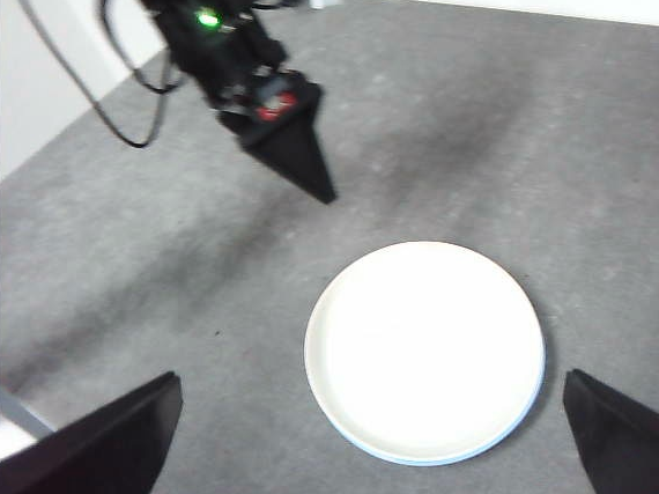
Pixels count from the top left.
i wonder if the white plate at <426, 355> is wider than 40 cm
(Y/N)

N

Distance of the green light at <207, 17> from the lens, in cm? No need to be exact.

33 cm

What's the depth to the white plate at <426, 355>, in cm? No need to be exact.

47 cm

